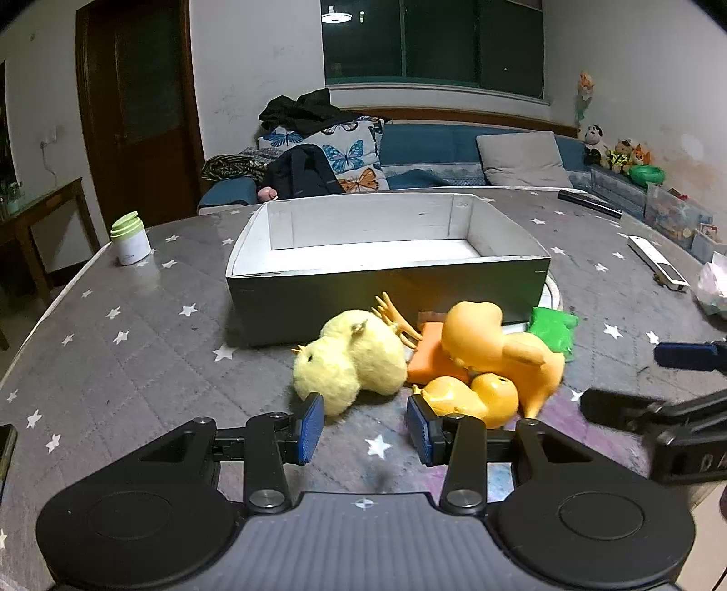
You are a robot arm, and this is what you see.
[request] How wide is the yellow plush chick near (324, 368), for grasping purposes?
[reply] about 0.042 m
[request] how far is it the yellow plush chick near (324, 368) to the grey star-print table cover near (140, 352)
[reply] about 0.217 m
[request] Which one's further back, the grey star-print table cover near (140, 352) or the small orange rubber chicken near (490, 398)?
[reply] the grey star-print table cover
